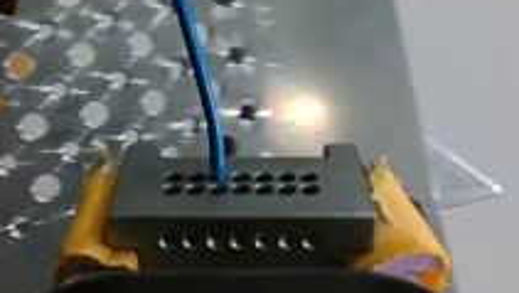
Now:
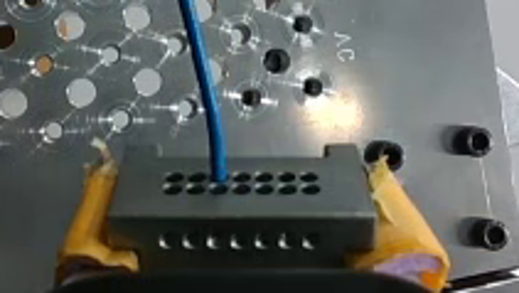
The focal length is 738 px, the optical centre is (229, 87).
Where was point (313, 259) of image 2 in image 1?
on the gripper
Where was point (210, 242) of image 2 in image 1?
moved
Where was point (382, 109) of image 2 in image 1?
hidden
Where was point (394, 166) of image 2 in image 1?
hidden
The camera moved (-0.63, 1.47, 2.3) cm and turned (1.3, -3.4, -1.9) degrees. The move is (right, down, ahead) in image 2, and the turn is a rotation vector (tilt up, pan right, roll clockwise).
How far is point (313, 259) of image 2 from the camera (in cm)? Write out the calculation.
Same point in image 1: it moves with the camera, so can't triangulate
Depth by eye ≈ 11.4 cm
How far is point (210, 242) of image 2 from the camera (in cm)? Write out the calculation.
Same point in image 1: it moved, so can't triangulate
Depth by eye ≈ 11.4 cm
